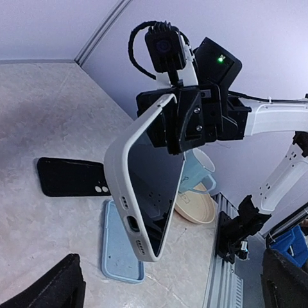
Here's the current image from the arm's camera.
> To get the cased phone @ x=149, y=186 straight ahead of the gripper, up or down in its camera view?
As shown by the wrist cam, the gripper reaches the cased phone @ x=149, y=186 in aim by moving up.
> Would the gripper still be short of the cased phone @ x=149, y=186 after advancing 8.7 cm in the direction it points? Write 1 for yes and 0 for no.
0
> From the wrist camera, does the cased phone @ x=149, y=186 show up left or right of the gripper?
The cased phone @ x=149, y=186 lies to the gripper's left.
